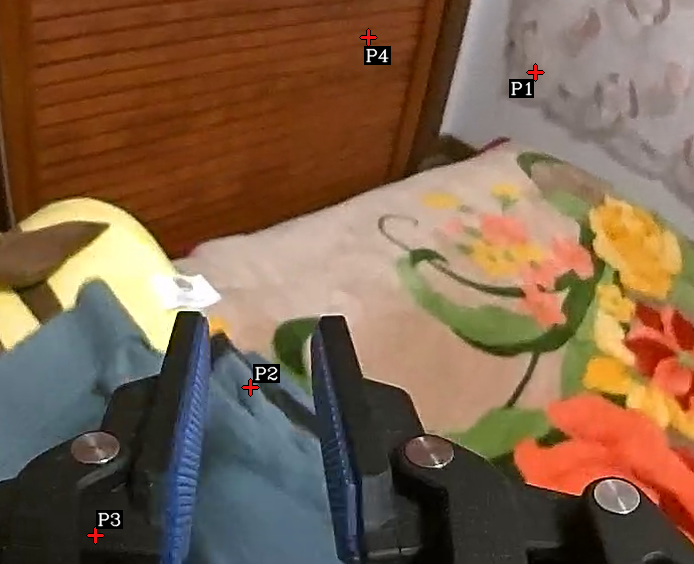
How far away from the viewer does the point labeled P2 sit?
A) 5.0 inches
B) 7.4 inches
B
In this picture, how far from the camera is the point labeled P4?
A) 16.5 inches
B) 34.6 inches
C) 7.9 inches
B
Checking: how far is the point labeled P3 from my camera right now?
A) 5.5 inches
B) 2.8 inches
B
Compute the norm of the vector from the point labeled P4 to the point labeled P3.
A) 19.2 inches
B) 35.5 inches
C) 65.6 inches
B
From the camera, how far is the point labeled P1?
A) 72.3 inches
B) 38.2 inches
A
